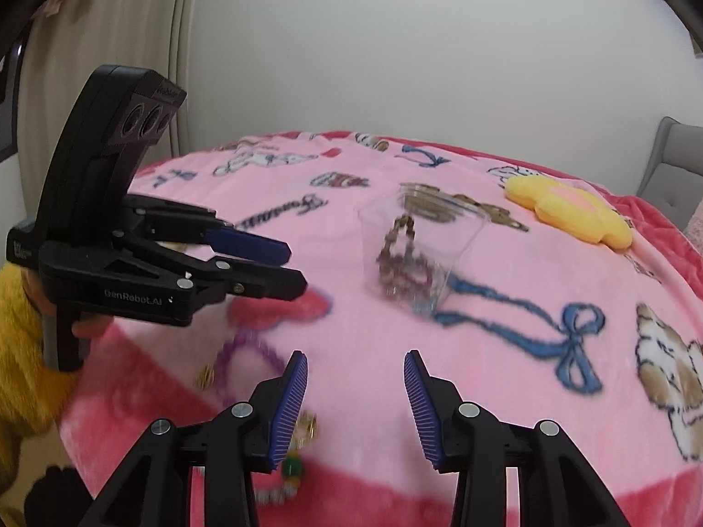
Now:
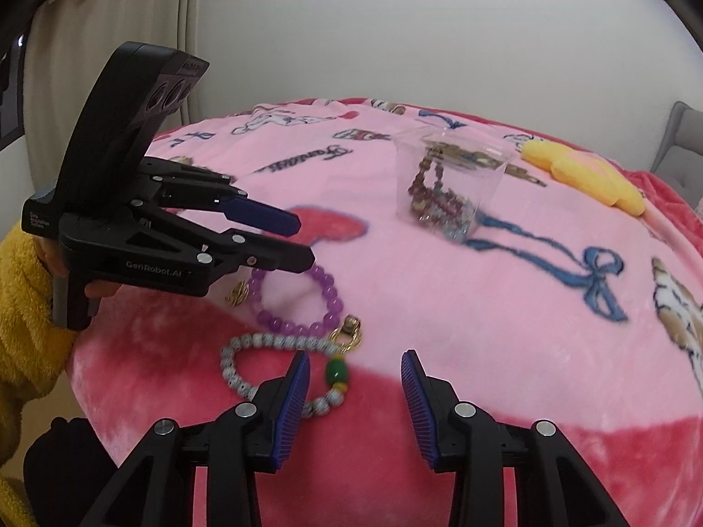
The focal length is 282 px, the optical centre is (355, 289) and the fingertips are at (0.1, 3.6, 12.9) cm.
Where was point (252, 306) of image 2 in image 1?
[218, 392]
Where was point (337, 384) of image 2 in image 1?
[291, 478]
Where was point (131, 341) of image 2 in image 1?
[113, 413]
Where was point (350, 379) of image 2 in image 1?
[304, 474]
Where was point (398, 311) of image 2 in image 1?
[357, 404]
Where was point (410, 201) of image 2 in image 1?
[378, 272]
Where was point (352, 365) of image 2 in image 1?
[307, 461]
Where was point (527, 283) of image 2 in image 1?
[495, 363]
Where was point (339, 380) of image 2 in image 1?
[293, 474]
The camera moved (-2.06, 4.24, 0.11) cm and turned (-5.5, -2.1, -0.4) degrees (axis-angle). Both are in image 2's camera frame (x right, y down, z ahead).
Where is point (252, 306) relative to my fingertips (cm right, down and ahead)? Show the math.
In image 1: (218, 392)
Lens distortion: too large to triangulate
Depth ≈ 17.8 cm
Right of the camera ≈ -6.8 cm
Down from the camera ≈ 1.2 cm
Offset = (right, down, depth) − fingertips = (-6.8, 1.2, 17.8) − (0.1, 3.6, 12.9) = (-6.9, -2.4, 4.9) cm
Between the fingers? no
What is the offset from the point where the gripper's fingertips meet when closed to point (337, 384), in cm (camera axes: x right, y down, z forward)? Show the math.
In image 1: (291, 478)
Lens distortion: too large to triangulate
Depth ≈ 13.2 cm
Right of the camera ≈ -0.9 cm
Down from the camera ≈ 4.7 cm
Offset = (right, down, depth) − fingertips = (-0.9, 4.7, 13.2) − (0.1, 3.6, 12.9) = (-1.0, 1.1, 0.3) cm
Between the fingers? maybe
